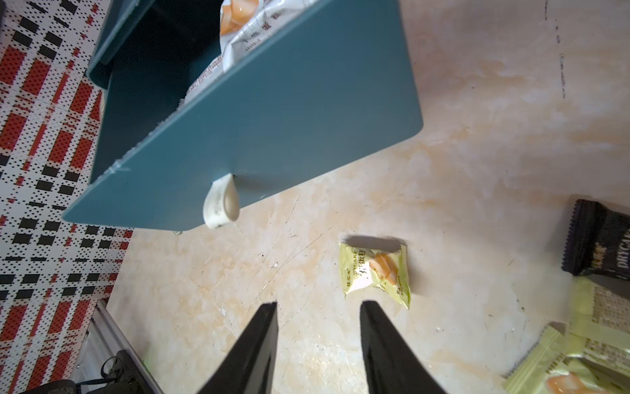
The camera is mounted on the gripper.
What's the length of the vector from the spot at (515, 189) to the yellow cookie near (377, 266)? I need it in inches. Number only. 5.4
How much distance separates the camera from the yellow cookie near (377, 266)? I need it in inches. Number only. 8.4
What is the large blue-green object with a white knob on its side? An open drawer
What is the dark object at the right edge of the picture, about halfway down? A black wrapped snack packet
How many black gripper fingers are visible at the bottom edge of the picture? There are two black gripper fingers.
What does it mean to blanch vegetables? Boil them briefly, then cool them quickly
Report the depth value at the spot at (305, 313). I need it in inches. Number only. 10.8
